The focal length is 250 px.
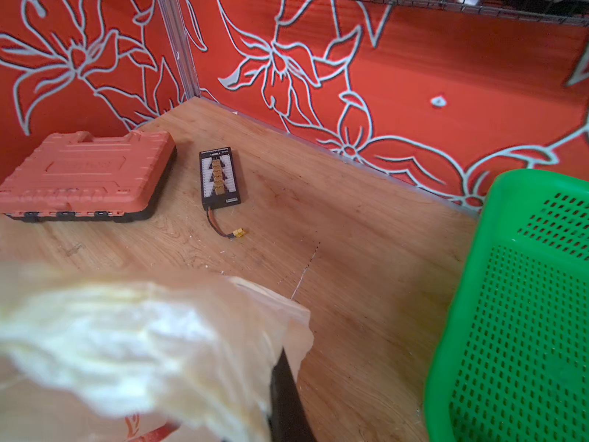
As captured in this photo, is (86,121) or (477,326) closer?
(477,326)

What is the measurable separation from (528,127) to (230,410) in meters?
0.470

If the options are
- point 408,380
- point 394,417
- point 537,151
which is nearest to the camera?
point 394,417

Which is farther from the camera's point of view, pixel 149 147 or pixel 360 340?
pixel 149 147

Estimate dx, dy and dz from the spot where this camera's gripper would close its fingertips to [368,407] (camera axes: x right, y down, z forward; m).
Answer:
(0.086, 0.134, 0.180)

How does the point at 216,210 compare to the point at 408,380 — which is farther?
the point at 216,210

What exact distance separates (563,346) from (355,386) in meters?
0.244

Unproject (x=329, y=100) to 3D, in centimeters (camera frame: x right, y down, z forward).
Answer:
(6.7, -22.5, 49.7)

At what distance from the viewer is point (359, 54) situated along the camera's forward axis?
0.418 meters

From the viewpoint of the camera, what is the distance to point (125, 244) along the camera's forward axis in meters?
0.383

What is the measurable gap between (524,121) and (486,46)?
0.106 metres

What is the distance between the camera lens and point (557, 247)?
1.273ft

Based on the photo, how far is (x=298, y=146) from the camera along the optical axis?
548 mm

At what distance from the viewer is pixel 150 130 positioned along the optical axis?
584mm

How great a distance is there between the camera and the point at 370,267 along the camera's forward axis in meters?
0.375

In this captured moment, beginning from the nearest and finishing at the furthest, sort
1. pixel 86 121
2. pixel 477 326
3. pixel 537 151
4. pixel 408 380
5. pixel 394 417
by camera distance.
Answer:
1. pixel 394 417
2. pixel 408 380
3. pixel 477 326
4. pixel 537 151
5. pixel 86 121

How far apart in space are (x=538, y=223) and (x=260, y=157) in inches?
17.85

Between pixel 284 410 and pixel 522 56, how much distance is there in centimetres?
44.5

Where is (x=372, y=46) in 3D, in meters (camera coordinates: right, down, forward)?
(0.121, -0.259, 0.401)

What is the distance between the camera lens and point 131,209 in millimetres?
383

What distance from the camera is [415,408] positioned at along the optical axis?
278 mm

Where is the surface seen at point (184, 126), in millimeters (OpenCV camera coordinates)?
(-278, -222, 594)

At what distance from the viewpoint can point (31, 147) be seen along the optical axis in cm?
47.0

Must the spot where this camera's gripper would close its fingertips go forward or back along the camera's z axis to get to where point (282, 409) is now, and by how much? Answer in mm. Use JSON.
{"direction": "back", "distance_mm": 32}

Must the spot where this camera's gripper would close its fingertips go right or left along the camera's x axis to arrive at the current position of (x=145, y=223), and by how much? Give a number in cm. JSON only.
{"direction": "left", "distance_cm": 25.2}

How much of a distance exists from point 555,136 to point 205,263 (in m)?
0.500

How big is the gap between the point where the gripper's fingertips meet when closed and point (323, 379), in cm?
22.8
